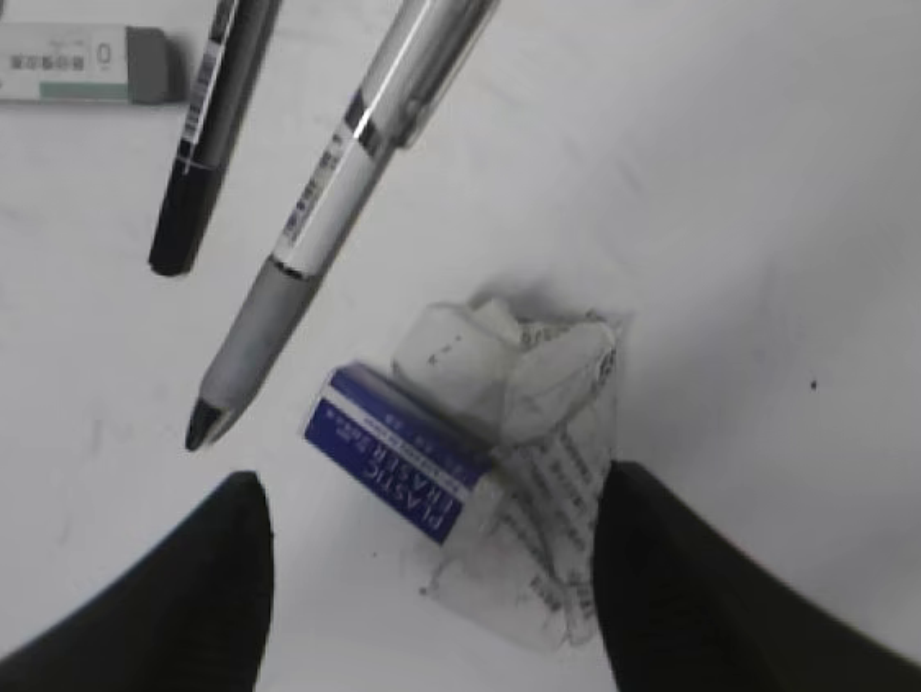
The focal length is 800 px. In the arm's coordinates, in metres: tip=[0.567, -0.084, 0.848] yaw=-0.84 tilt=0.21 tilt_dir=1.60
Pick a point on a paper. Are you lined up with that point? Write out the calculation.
Paper: at (546, 427)
Where the gripper would land: (476, 389)
Gap right in the image ~ 0.016 m
Gap up in the image ~ -0.002 m
Image right, in the arm's axes = (cos(yaw), sin(yaw)) = (cos(-0.84), sin(-0.84)) = (0.667, -0.745)
Image up, in the arm's axes = (-sin(yaw), cos(yaw)) = (0.745, 0.667)
Move = gap right * image right + gap up * image up = 0.016 * (0.667, -0.745) + (-0.002) * (0.745, 0.667) = (0.009, -0.013) m
New position = tip + move = (0.567, -0.084) + (0.009, -0.013) = (0.576, -0.097) m
Distance to move = sqrt(0.009**2 + (-0.013)**2) = 0.016 m
Lined up (within 0.02 m)? 0.016 < 0.02, so yes
